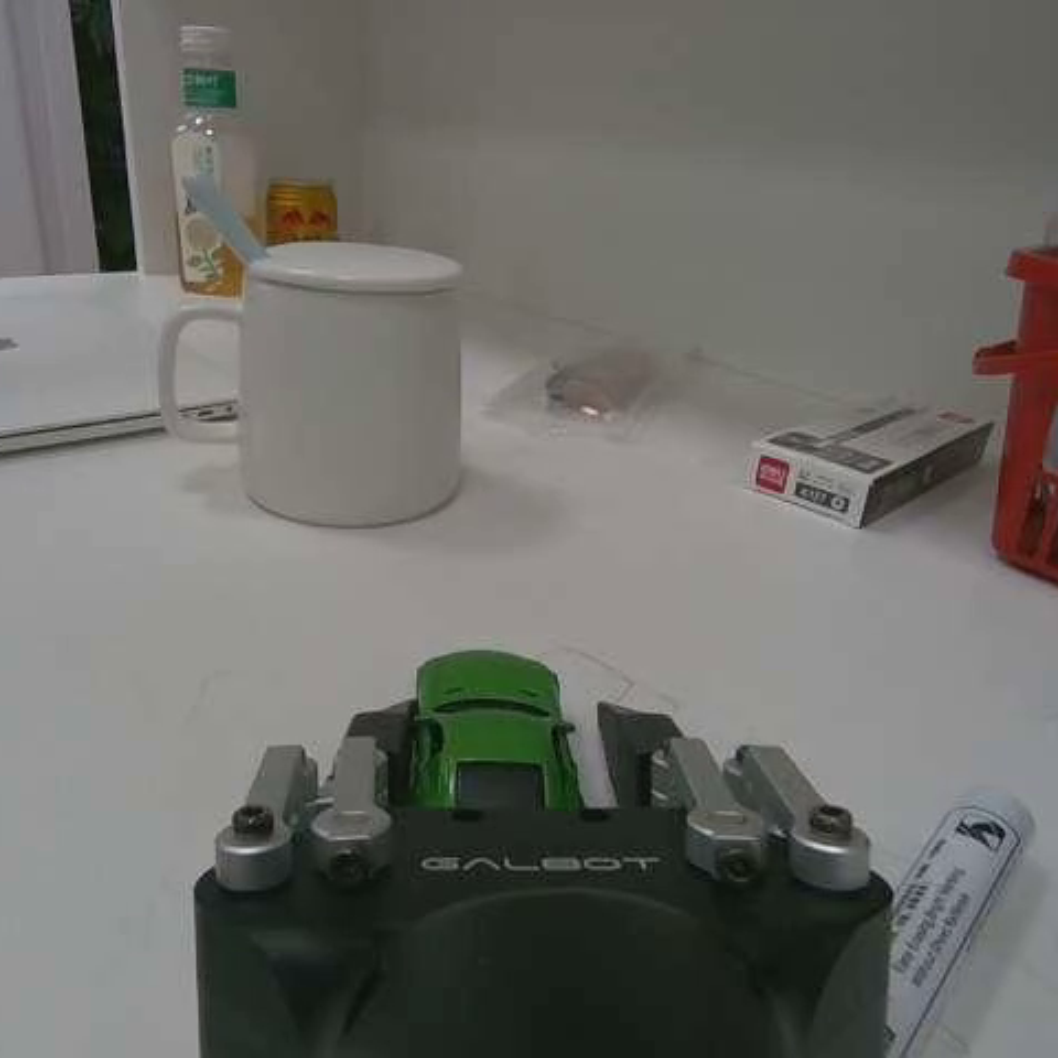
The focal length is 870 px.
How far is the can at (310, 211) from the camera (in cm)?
75.7
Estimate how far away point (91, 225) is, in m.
2.108
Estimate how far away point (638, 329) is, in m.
0.662
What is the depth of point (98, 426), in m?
0.401
